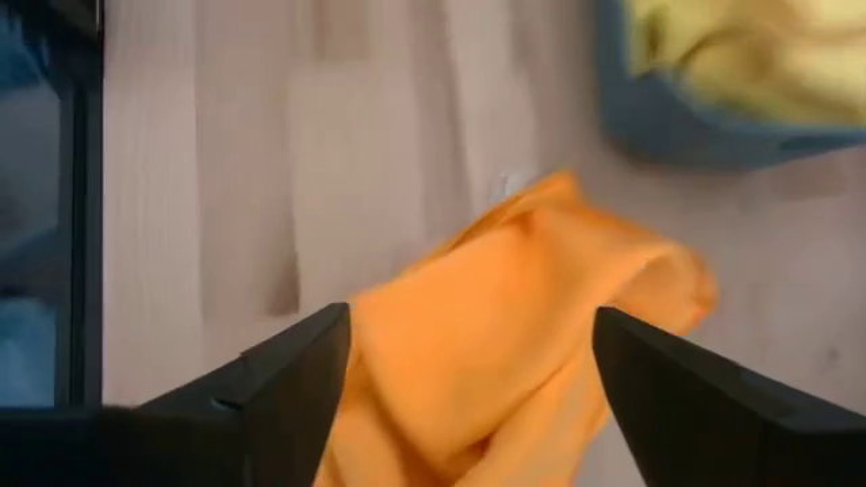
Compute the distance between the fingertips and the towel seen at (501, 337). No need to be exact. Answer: 8 centimetres.
